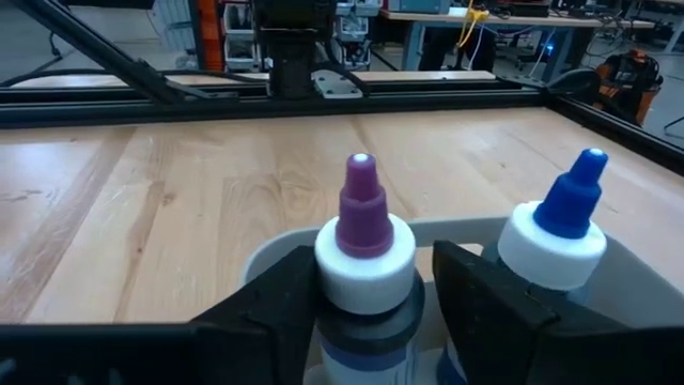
**Of the blue-tipped bottle at (557, 232) and the purple-tipped bottle at (363, 248), how many sit further left in the photo than the purple-tipped bottle at (363, 248): one or none?**
None.

**If you average the pixel positions of the purple-tipped bottle at (363, 248) and the blue-tipped bottle at (557, 232), is the result to the right or left of the blue-tipped bottle at (557, 232)?**
Left.

